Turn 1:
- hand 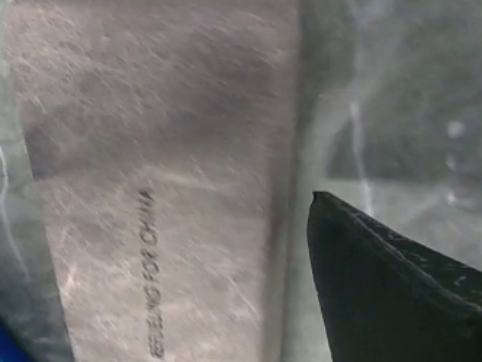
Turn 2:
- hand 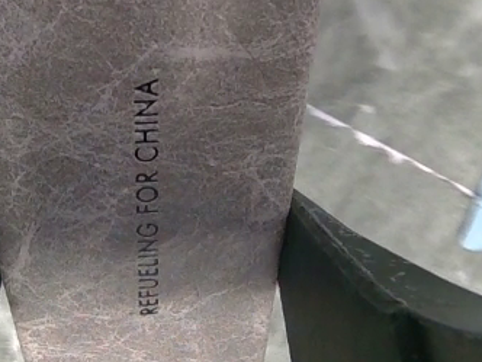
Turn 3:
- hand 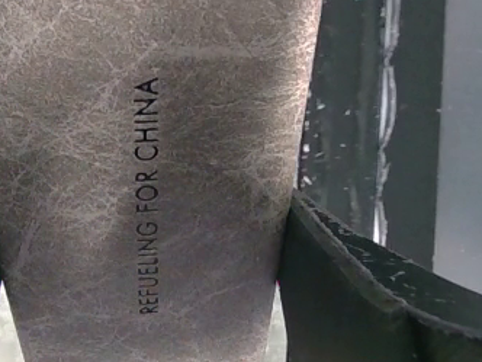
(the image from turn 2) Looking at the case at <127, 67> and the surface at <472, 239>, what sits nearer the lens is the case at <127, 67>.
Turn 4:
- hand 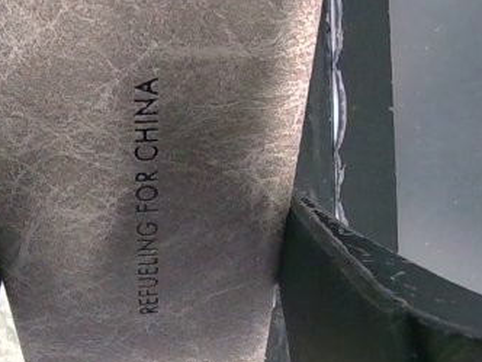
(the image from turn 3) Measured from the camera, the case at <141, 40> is 9.3 cm away.
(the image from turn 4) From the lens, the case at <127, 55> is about 9.5 cm away.
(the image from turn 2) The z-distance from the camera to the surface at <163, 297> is 13.7 cm.
